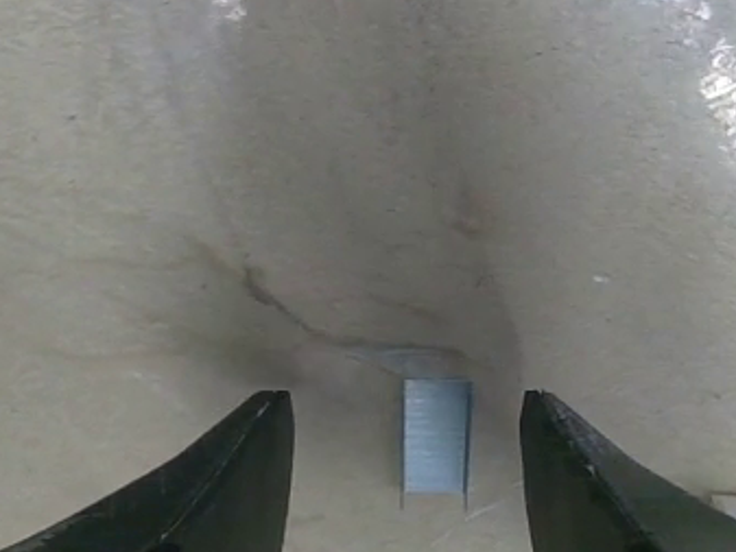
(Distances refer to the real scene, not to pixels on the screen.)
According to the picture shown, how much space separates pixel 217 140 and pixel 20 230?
0.04 metres

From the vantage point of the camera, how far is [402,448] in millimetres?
164

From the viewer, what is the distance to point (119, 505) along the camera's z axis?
0.09m

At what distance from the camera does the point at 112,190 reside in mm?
144

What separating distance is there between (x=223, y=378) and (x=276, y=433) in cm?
2.9

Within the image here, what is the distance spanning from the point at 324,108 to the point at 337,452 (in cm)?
6.7

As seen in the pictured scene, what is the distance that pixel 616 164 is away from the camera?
0.448 ft

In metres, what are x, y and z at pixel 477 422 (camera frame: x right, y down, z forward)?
(0.021, 0.028, 0.161)

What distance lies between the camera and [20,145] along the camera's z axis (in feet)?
0.46

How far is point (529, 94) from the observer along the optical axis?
13.2cm

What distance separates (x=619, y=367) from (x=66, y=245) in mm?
99

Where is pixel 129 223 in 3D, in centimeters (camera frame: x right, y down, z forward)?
(-4.0, -0.9, 14.6)

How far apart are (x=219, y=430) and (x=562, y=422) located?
49 mm

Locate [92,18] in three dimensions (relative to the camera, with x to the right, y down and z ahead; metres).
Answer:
(-0.041, -0.038, 0.132)

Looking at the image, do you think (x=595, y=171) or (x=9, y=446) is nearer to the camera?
(x=595, y=171)

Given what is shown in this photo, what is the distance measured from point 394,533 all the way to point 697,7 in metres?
0.11

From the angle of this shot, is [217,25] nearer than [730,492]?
Yes

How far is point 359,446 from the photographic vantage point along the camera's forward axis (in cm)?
16.5

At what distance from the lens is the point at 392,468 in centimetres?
16.6

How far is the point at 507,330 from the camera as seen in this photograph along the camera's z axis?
0.15 m

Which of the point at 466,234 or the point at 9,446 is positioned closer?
the point at 466,234
